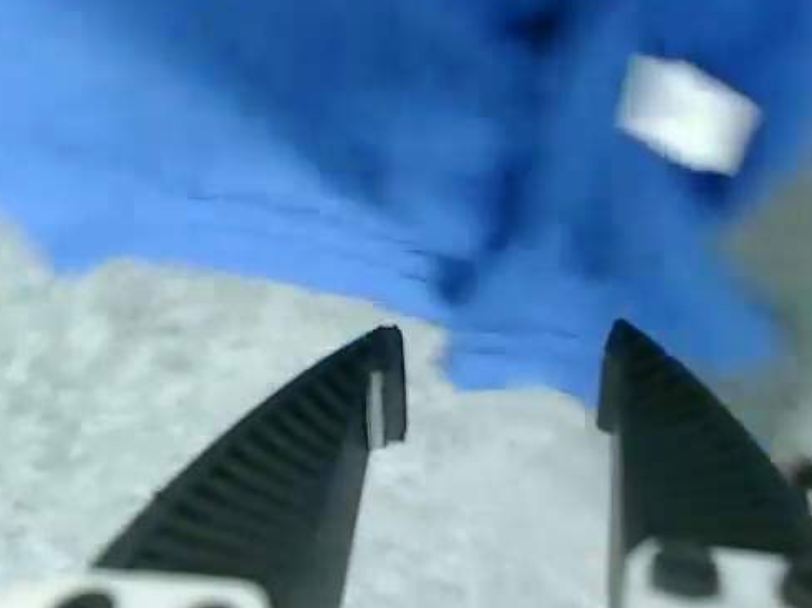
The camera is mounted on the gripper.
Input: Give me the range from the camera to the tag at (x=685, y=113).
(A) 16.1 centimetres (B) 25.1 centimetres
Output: A
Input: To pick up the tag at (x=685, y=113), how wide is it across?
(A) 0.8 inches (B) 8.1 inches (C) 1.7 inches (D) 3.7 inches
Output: A
